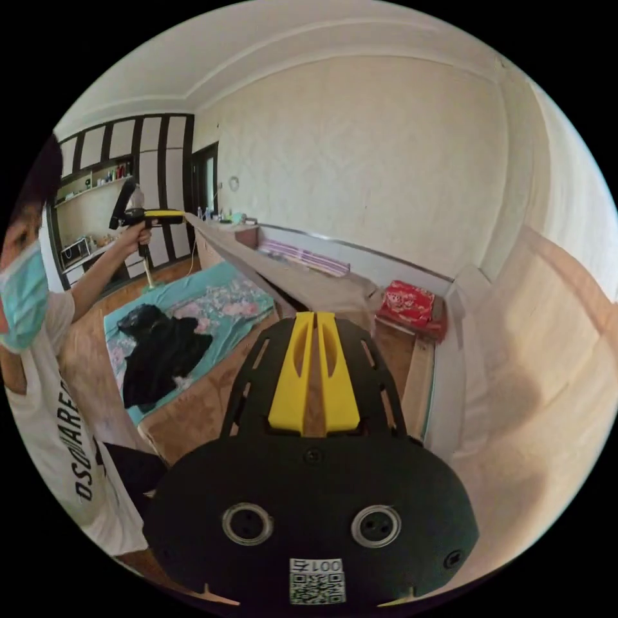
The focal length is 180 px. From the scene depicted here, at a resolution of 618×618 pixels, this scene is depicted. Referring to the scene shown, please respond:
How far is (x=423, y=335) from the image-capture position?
48.40 inches

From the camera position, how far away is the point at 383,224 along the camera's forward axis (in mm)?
1569

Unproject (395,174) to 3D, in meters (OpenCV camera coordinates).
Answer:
(0.774, -1.272, 1.256)

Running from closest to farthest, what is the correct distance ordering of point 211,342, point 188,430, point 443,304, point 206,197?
point 188,430
point 211,342
point 443,304
point 206,197

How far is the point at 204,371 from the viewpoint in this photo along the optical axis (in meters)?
0.89

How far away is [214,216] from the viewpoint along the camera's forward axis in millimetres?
2721

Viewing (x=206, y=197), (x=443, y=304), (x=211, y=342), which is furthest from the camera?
(x=206, y=197)

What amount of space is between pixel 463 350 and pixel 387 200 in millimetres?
1433

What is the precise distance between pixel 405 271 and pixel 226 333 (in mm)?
1704

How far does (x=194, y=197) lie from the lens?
9.294 feet

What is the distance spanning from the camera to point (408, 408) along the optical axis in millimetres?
818

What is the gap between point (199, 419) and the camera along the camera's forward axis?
671mm

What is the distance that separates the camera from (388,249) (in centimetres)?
167.4

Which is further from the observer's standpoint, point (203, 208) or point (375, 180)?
point (203, 208)

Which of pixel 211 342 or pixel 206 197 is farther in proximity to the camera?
pixel 206 197

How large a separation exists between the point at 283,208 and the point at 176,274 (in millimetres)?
2396

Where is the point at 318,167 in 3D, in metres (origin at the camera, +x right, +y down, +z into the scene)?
(0.078, -1.568, 1.570)

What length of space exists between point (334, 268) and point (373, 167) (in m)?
1.17

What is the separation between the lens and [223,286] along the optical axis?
1.62 meters

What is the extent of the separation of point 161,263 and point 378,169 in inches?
164.09

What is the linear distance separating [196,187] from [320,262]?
3190mm

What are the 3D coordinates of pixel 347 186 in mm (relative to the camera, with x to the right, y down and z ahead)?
(372, -1286, 1541)

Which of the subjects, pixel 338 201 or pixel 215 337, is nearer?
pixel 215 337
